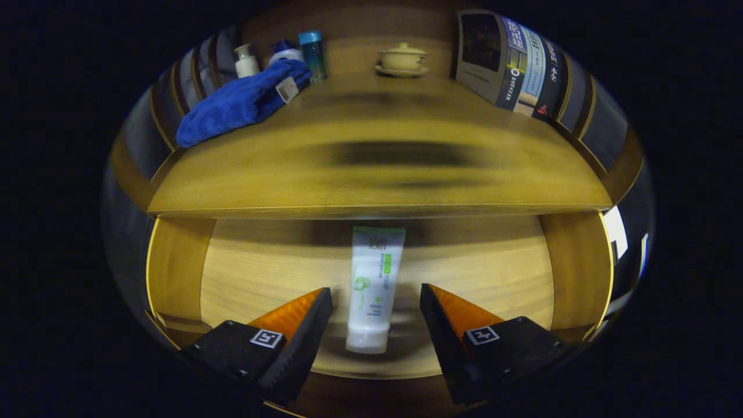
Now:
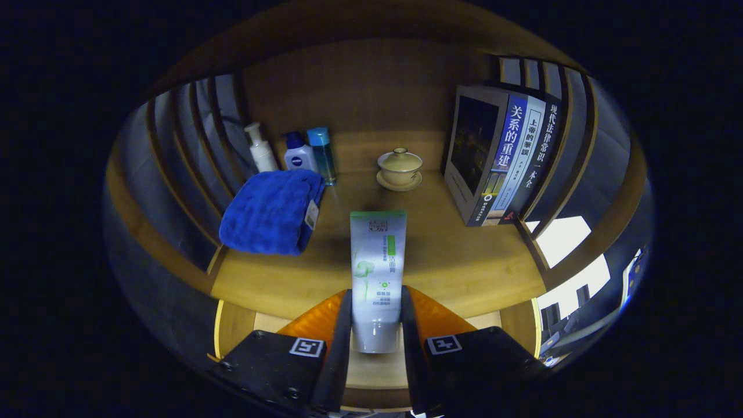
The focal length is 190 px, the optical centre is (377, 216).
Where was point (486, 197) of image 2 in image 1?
[513, 71]
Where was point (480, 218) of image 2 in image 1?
[511, 97]
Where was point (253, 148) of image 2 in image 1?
[239, 62]
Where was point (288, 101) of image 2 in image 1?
[284, 24]
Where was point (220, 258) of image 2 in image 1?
[171, 162]
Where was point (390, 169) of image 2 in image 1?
[391, 51]
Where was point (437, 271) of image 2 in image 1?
[478, 132]
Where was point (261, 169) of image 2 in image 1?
[241, 76]
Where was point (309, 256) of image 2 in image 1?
[268, 127]
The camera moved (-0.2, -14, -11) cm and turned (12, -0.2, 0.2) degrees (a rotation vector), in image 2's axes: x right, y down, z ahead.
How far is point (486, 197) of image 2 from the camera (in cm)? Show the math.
Same point in image 1: (513, 71)
Lens distortion: too large to triangulate
Depth by eye ≈ 25.0 cm
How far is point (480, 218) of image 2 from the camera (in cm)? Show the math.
Same point in image 1: (511, 97)
Lens distortion: too large to triangulate
Depth by eye ≈ 28.7 cm
